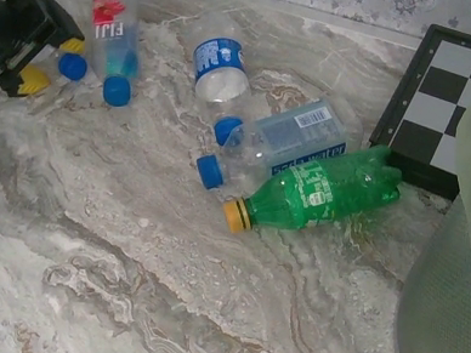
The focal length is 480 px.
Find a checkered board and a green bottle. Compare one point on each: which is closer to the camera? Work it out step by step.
Checkered board: at (433, 95), depth ~ 47.6 cm
Green bottle: at (323, 189), depth ~ 41.5 cm
Compare the depths: 41.5 < 47.6
Answer: green bottle
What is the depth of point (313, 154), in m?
0.45
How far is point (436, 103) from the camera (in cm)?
47.1
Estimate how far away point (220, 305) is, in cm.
43.5
